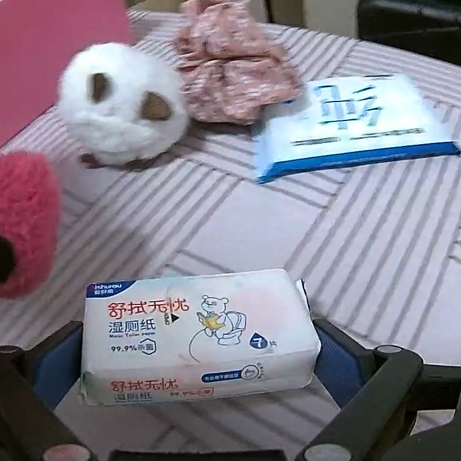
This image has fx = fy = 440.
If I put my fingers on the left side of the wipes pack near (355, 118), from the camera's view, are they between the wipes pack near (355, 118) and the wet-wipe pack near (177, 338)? yes
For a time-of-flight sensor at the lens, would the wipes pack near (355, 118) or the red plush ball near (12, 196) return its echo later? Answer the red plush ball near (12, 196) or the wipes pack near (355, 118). the wipes pack
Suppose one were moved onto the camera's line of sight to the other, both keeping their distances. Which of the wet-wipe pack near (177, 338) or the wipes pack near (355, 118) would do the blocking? the wet-wipe pack
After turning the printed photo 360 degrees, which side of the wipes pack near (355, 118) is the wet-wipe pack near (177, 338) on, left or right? left
